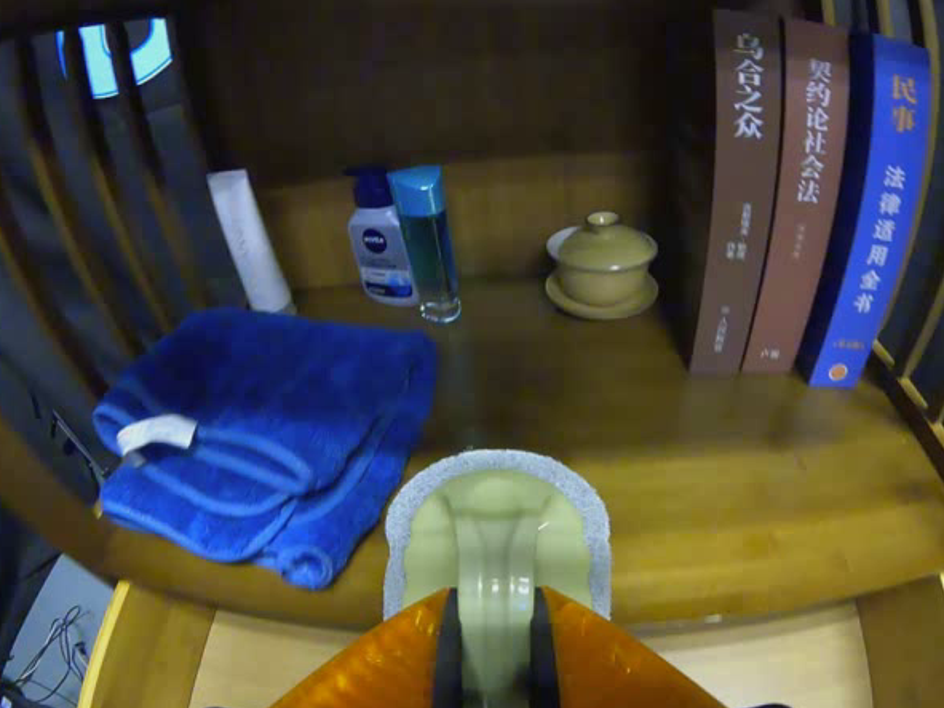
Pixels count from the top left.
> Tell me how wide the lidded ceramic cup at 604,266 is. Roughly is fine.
7 centimeters
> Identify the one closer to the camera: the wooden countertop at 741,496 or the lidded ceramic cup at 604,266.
the wooden countertop
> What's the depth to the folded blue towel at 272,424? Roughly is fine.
24 centimeters
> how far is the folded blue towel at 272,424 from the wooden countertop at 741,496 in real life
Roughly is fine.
25 centimeters
